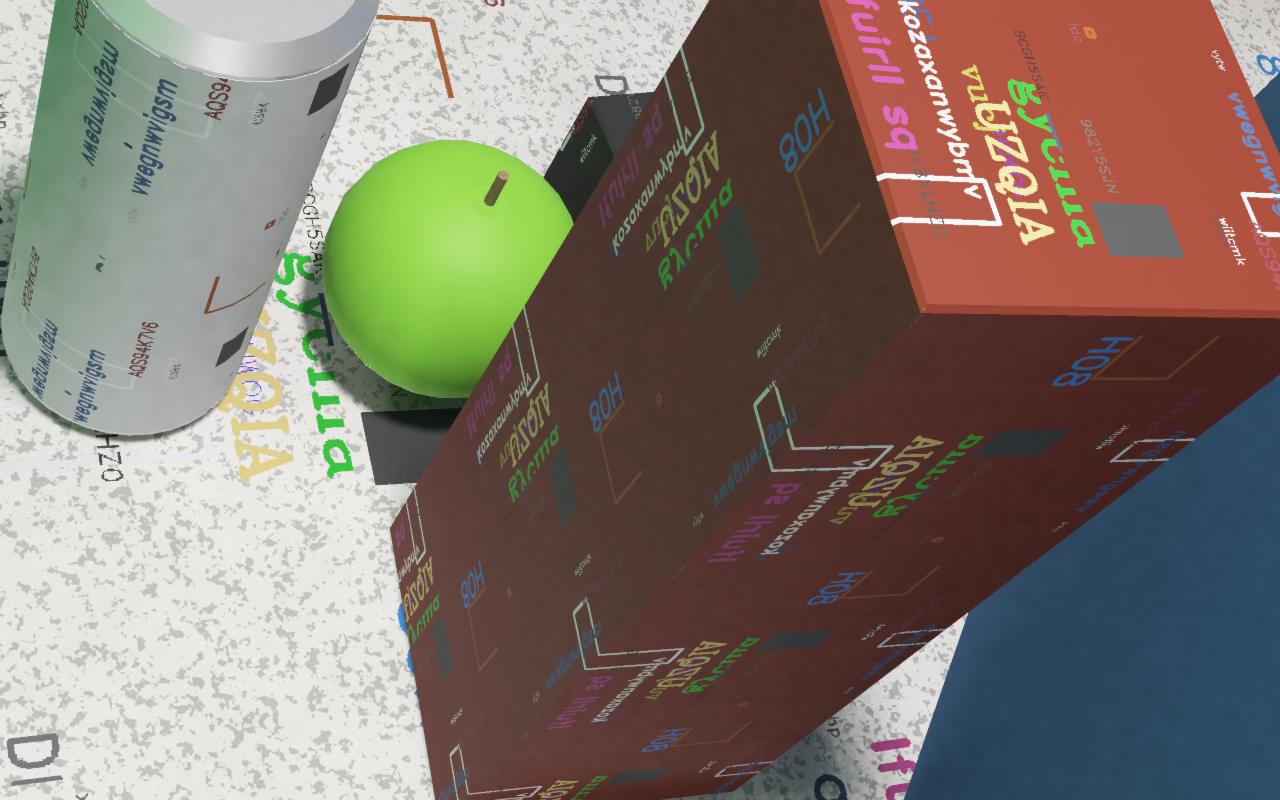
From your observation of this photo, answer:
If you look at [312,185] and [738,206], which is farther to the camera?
[312,185]

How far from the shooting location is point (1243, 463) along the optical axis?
360 mm

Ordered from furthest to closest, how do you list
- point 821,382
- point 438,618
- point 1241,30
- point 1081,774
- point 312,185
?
1. point 1241,30
2. point 312,185
3. point 438,618
4. point 1081,774
5. point 821,382

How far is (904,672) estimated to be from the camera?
0.450 meters

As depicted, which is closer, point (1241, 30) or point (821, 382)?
point (821, 382)

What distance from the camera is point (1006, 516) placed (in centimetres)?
29.1

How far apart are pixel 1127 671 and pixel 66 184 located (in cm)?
22.2

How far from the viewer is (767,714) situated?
36.4 centimetres

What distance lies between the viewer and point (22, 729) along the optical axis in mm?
364

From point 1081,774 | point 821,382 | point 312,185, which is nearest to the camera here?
point 821,382

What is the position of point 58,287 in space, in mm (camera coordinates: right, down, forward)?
(-115, -22, 360)

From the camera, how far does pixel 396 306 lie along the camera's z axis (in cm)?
39.8

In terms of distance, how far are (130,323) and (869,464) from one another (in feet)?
0.556

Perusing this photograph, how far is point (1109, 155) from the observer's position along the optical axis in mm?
247

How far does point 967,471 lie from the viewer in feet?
0.886

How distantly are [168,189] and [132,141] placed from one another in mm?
12

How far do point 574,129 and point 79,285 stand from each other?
0.461ft

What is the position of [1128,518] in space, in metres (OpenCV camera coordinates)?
(0.108, 0.026, 0.401)

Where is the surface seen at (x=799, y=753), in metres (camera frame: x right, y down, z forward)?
(0.038, 0.083, 0.428)

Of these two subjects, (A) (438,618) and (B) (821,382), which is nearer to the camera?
(B) (821,382)

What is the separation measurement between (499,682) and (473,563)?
26mm

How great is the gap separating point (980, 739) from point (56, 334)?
21.8 centimetres

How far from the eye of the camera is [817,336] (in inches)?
9.54
